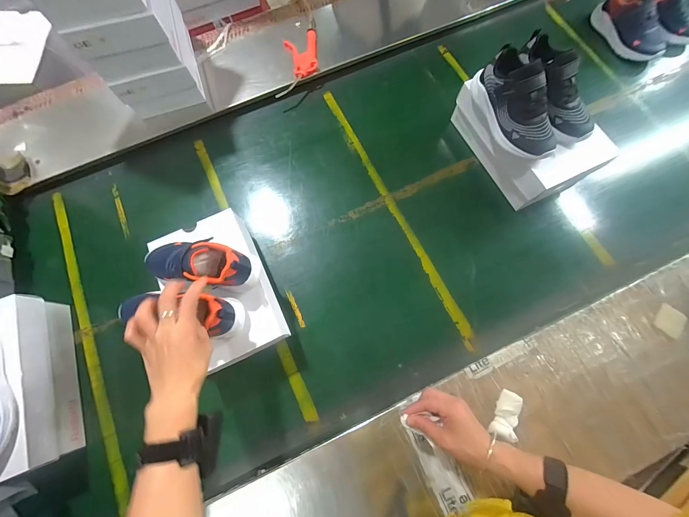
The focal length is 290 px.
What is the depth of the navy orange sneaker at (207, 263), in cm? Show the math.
Opposite edges: (145, 256), (253, 265)
Actual size parallel to the image plane: about 18.1 cm
Size in the image = sqrt((253 - 145)^2 + (265 - 256)^2) = 108 px
Depth = focal length * actual size / size in the image = 290 * 18.1 / 108 = 48.6 cm
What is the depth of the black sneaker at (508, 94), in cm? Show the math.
Opposite edges: (501, 48), (550, 154)
Actual size parallel to the image plane: about 22.4 cm
Size in the image = sqrt((550 - 501)^2 + (154 - 48)^2) = 117 px
Depth = focal length * actual size / size in the image = 290 * 22.4 / 117 = 55.5 cm
